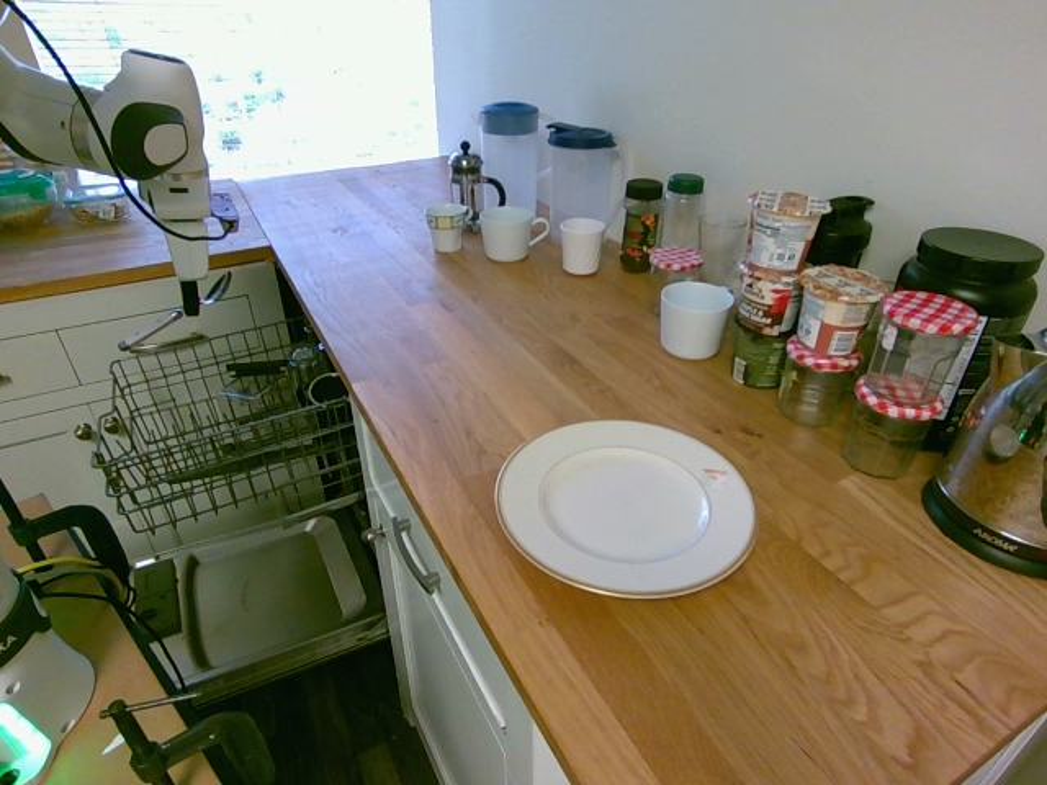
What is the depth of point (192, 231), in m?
0.801
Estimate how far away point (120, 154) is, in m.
0.692
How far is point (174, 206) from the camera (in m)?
0.782
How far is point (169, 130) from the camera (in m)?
0.730
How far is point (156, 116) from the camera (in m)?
0.709
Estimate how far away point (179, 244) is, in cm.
79.8
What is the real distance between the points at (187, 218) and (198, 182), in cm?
6.1
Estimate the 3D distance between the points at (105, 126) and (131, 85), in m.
0.066
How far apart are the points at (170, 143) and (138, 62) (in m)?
0.093
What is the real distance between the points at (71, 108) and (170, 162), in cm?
10.3
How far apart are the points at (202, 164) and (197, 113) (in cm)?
6.2
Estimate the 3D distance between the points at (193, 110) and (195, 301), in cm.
27.5
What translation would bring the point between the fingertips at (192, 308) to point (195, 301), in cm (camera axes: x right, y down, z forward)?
1.3, -0.8, -1.5
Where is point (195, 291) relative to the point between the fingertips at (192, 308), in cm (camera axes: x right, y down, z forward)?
1.9, -2.1, -2.6
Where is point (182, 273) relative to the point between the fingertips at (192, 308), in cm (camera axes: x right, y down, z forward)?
5.6, -2.7, -13.1
